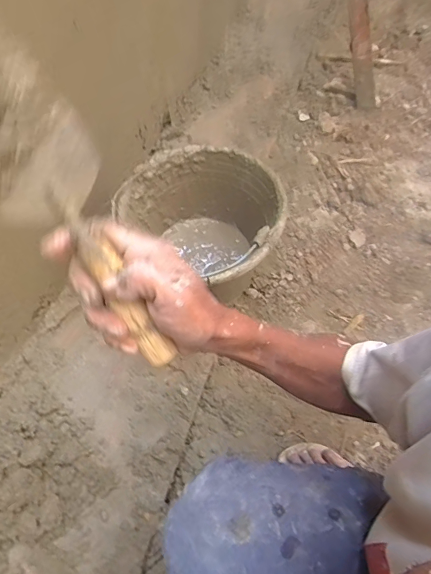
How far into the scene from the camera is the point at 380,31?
159.4 cm

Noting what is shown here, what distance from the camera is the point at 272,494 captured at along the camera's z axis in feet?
1.293

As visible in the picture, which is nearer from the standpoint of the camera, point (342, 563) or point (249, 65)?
point (342, 563)

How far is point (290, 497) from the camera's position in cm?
39.7

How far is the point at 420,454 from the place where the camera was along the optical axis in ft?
0.945

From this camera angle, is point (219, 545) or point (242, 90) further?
point (242, 90)

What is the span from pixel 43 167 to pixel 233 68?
1214 mm

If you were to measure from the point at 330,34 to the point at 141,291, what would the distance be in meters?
1.567

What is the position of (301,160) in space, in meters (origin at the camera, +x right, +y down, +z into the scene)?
(0.238, -0.351, 1.141)

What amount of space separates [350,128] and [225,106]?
386 mm

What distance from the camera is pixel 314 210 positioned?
104.0 cm

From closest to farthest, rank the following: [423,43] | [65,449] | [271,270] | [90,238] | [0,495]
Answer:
[90,238] < [0,495] < [65,449] < [271,270] < [423,43]

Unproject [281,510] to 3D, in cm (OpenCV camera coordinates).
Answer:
(6.1, 20.8, 38.1)

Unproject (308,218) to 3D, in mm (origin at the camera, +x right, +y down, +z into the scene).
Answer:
(234, -171, 1029)

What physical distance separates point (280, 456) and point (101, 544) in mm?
332

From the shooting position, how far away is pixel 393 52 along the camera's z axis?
1503 mm

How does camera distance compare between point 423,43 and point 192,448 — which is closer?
point 192,448

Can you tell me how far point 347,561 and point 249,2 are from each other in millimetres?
1735

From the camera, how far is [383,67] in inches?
58.27

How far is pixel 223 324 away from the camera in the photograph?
0.345m

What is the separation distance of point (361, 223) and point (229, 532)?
33.06 inches

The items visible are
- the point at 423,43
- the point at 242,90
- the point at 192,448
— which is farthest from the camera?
the point at 423,43

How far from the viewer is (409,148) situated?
1.197m
